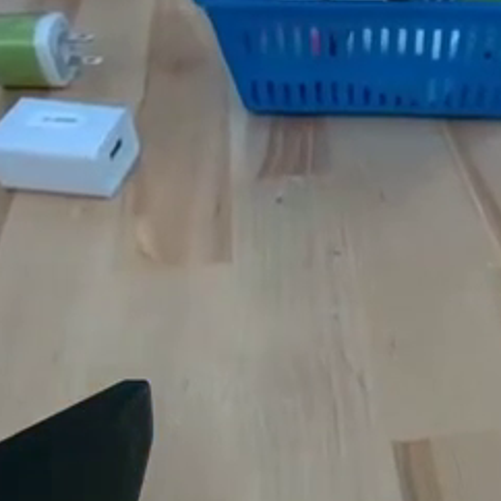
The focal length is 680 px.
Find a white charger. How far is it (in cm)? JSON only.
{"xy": [63, 145], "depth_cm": 25.7}
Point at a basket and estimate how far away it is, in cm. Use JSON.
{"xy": [439, 56], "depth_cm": 27.6}
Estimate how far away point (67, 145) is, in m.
0.257
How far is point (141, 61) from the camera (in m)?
0.347
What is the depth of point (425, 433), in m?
0.194
